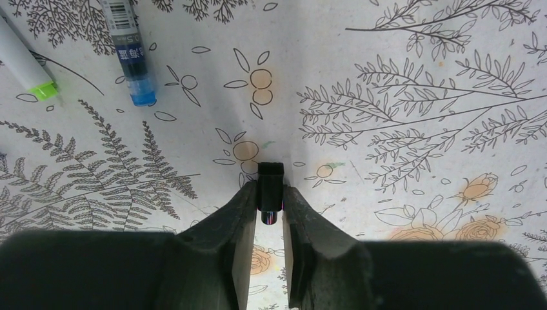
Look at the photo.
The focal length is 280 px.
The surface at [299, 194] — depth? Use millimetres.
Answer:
about 126 millimetres
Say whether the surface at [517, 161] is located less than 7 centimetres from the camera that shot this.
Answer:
nope
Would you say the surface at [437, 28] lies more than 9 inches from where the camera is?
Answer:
nope
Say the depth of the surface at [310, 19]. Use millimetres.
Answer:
about 110 millimetres
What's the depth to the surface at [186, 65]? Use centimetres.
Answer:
about 11.8 centimetres
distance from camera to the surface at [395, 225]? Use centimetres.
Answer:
about 16.9 centimetres
